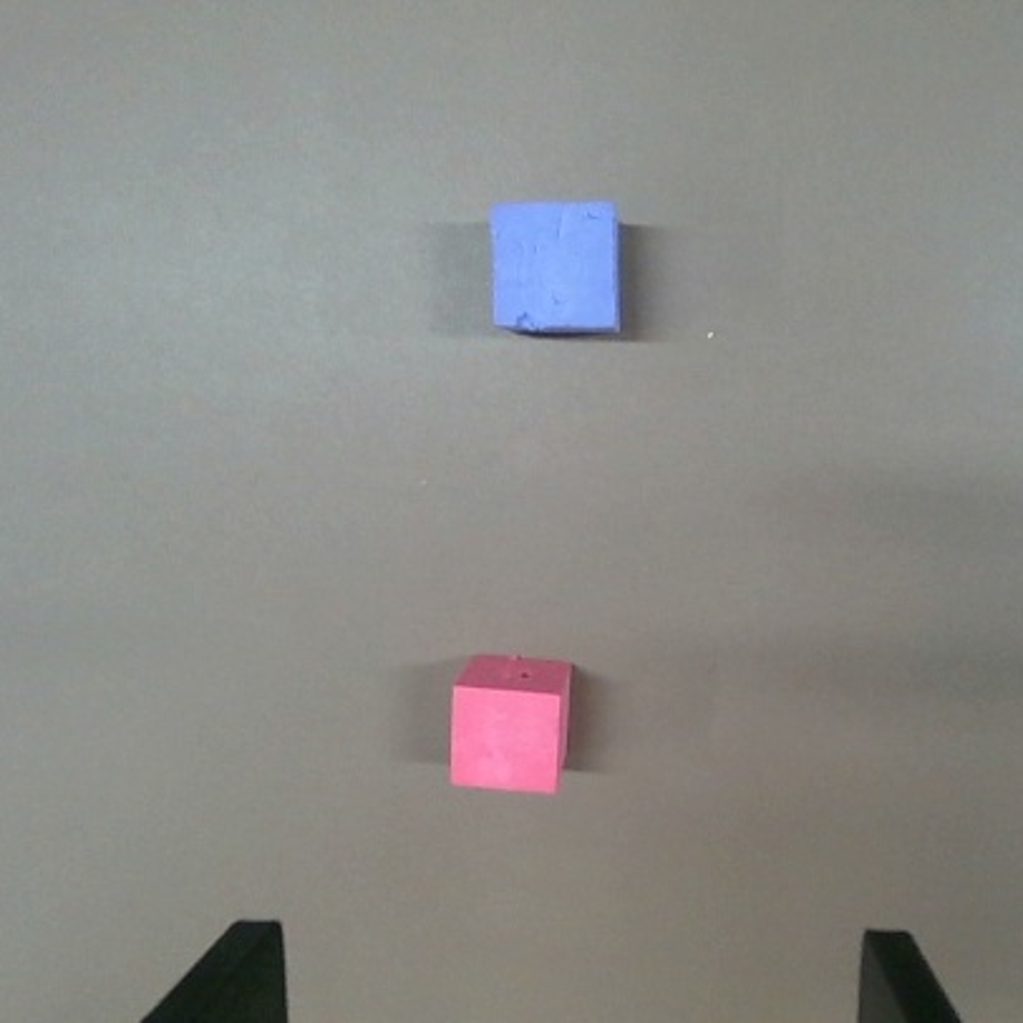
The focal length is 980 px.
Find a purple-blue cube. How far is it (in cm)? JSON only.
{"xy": [558, 283], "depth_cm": 48.1}
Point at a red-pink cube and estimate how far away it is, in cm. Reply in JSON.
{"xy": [512, 704], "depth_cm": 53.6}
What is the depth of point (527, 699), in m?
0.534
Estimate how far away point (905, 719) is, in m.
0.593
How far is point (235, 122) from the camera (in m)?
0.521
